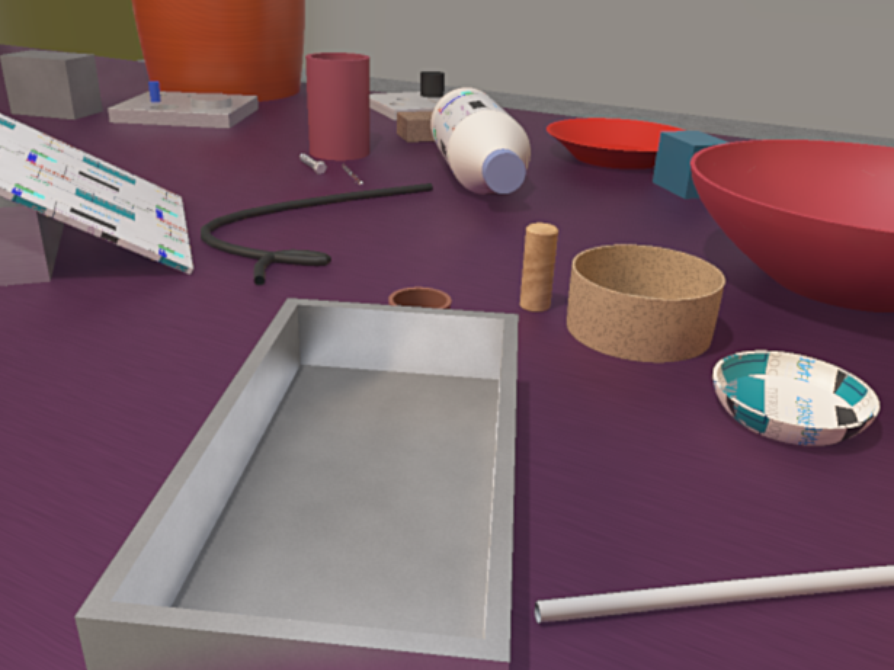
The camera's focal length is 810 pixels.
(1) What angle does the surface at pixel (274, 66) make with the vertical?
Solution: Approximately 7°
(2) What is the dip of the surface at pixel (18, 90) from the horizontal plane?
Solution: Approximately 90°
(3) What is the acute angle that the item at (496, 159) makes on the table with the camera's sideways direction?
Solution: Approximately 81°
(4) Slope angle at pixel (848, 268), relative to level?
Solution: Approximately 49°
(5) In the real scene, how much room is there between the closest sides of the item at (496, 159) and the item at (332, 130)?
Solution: Approximately 0.057 meters
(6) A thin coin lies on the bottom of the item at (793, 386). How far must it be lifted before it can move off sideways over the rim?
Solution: Approximately 0.010 meters
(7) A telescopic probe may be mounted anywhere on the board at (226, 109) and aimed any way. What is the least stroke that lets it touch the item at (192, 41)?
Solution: Approximately 0.018 meters
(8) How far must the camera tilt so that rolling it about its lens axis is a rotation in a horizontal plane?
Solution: Approximately 64°
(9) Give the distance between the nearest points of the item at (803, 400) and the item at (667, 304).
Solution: Approximately 0.023 meters
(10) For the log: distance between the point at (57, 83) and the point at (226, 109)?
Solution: Approximately 0.174 meters
